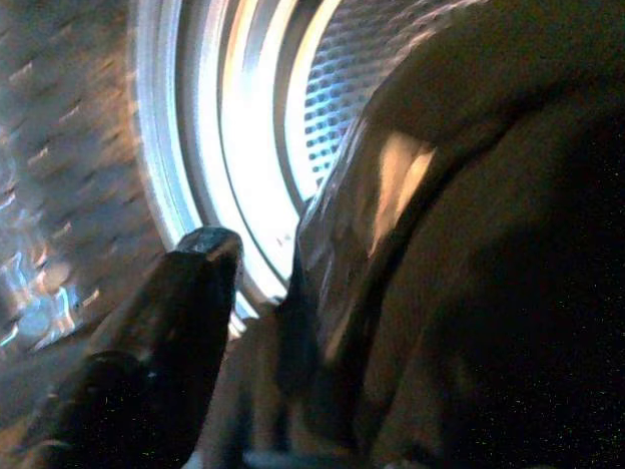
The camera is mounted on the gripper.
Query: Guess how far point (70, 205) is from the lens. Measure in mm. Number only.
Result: 341
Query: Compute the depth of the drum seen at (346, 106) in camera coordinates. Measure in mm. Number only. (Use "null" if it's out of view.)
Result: 444
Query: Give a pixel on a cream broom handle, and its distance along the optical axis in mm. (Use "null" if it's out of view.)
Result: null
